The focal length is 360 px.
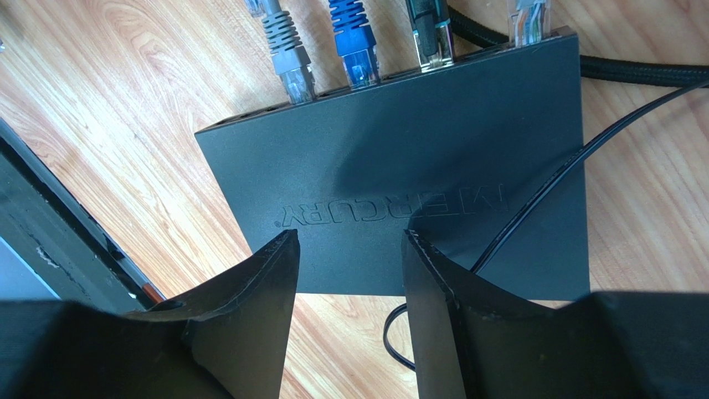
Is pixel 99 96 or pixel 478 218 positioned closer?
pixel 478 218

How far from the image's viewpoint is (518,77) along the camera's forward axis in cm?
10.9

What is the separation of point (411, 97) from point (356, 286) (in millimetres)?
97

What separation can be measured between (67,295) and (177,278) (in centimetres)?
18.3

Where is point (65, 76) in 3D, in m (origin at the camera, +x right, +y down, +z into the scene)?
(-0.190, -0.082, 0.236)

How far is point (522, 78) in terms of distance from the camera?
109 millimetres

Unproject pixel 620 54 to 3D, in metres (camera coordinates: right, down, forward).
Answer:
(0.093, -0.050, 0.121)

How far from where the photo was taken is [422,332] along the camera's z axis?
0.335 feet

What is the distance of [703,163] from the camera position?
12.6 centimetres

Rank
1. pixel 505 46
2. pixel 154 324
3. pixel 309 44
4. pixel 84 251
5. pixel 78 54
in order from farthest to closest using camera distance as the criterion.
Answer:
pixel 84 251 → pixel 78 54 → pixel 309 44 → pixel 505 46 → pixel 154 324

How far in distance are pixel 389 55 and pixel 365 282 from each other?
0.345ft

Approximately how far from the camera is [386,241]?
0.158m

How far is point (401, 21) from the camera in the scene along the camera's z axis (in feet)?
0.471

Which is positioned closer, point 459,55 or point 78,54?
point 459,55

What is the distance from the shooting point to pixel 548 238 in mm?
129

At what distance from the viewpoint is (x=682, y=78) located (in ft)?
0.375

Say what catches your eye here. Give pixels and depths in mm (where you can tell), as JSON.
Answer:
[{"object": "grey plug", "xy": [287, 62], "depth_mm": 143}, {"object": "switch", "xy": [399, 191], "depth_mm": 143}, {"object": "clear plug", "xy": [529, 17]}, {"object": "thin black power lead", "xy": [533, 199], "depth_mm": 121}, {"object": "dark plug", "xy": [429, 33], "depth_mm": 116}, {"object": "blue plug", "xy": [356, 45], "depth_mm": 128}]

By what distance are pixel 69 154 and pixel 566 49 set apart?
0.329m
